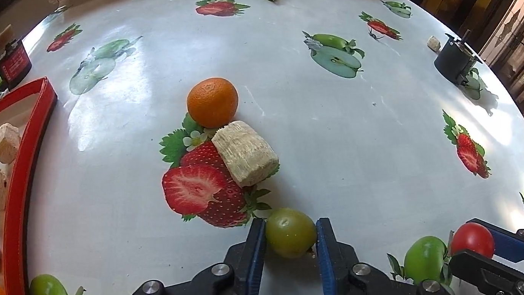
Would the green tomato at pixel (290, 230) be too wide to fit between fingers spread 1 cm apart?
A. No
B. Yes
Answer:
B
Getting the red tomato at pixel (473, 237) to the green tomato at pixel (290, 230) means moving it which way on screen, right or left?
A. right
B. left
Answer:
B
